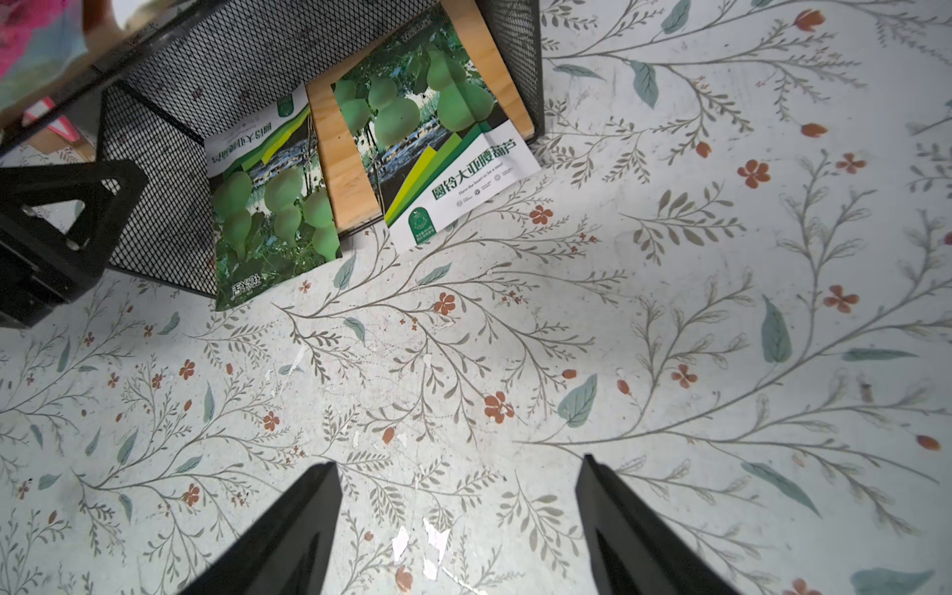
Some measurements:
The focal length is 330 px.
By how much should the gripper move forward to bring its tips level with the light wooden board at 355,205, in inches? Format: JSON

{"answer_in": 8.2}

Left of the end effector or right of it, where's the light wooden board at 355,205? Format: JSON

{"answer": "left"}

